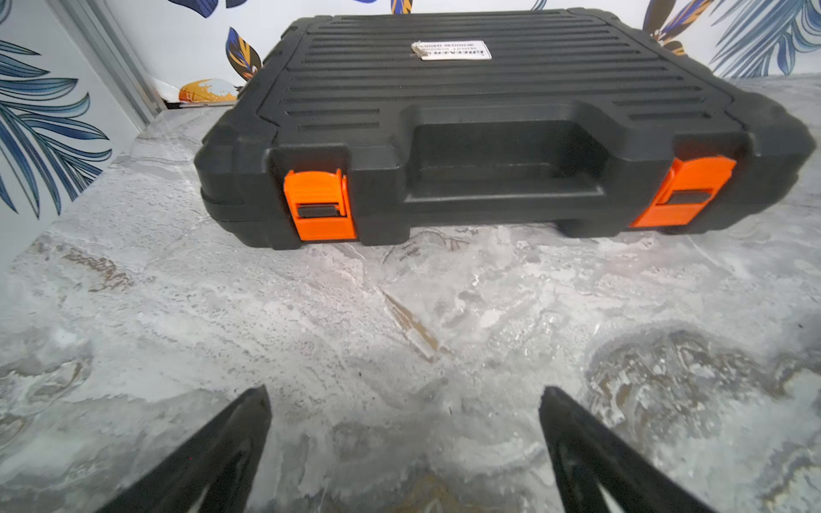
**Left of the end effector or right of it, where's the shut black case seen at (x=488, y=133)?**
right

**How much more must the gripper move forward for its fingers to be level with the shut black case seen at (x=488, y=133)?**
13.6cm

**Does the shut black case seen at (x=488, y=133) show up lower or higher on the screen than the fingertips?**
higher

